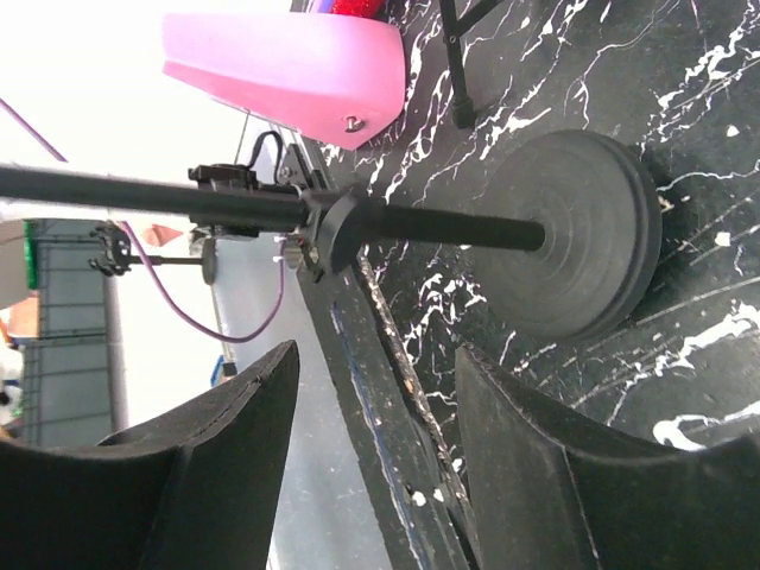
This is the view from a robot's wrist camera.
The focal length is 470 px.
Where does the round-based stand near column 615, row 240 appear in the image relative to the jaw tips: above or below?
above
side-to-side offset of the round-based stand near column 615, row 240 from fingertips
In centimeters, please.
right by 11.3
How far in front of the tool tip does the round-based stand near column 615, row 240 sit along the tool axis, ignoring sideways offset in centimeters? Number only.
7.9
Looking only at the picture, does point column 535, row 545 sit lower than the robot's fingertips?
yes
